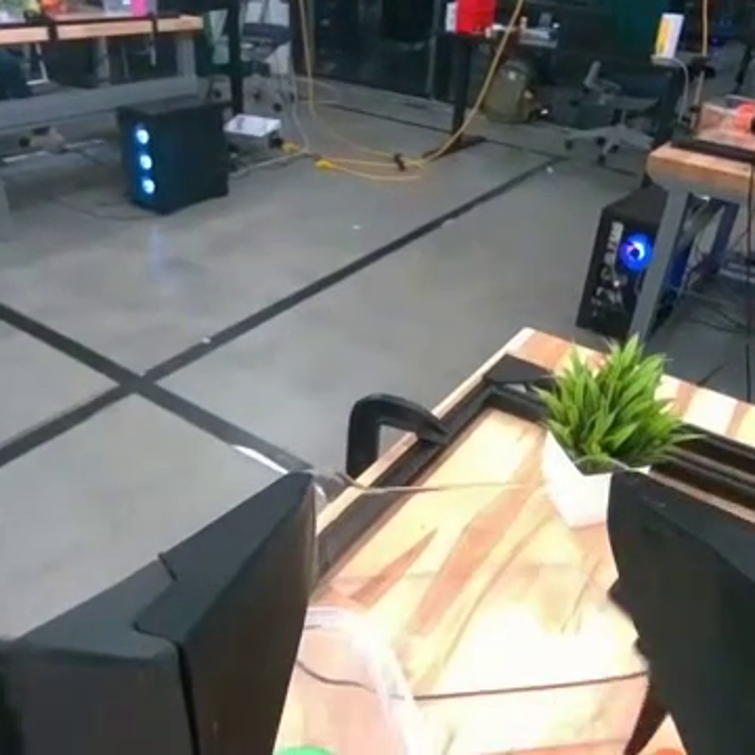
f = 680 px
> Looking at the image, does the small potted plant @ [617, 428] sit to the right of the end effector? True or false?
true
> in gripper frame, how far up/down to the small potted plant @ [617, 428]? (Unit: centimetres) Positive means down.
15.9
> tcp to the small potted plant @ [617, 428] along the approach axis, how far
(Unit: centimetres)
39.2
